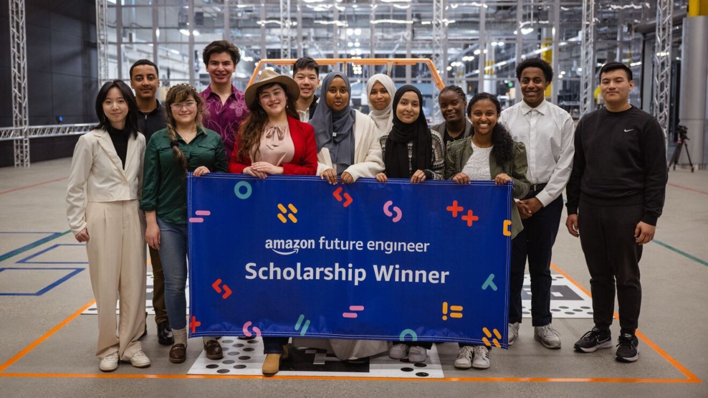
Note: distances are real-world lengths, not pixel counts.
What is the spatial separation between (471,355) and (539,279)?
0.68 meters

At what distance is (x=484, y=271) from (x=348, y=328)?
0.83 m

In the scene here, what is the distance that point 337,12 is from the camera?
22.0 m

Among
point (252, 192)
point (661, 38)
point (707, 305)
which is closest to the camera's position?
point (252, 192)

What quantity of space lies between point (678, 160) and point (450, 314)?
1576 cm

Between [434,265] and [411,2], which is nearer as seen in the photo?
[434,265]

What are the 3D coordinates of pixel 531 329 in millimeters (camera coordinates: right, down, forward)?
(1215, 893, 4391)

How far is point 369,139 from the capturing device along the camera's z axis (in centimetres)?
375

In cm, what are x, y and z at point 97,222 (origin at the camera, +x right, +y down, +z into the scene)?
(-141, 13, 353)

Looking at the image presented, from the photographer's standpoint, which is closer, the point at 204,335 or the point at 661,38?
the point at 204,335

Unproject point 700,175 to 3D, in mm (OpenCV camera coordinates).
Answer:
(8053, -536, 14898)

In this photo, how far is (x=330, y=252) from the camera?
3600 mm

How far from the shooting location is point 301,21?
22.2 metres

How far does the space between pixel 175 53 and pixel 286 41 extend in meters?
4.17

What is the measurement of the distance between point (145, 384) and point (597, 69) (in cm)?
2060

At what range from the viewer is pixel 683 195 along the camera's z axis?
11.4 meters

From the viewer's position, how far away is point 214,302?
144 inches

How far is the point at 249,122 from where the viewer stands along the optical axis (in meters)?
3.68

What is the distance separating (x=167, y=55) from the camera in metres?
22.6

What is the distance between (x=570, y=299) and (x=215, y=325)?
292cm

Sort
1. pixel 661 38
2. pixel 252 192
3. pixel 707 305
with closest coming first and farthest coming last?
pixel 252 192 < pixel 707 305 < pixel 661 38

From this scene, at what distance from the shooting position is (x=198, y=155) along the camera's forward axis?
11.9 ft

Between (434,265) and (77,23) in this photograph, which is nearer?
(434,265)
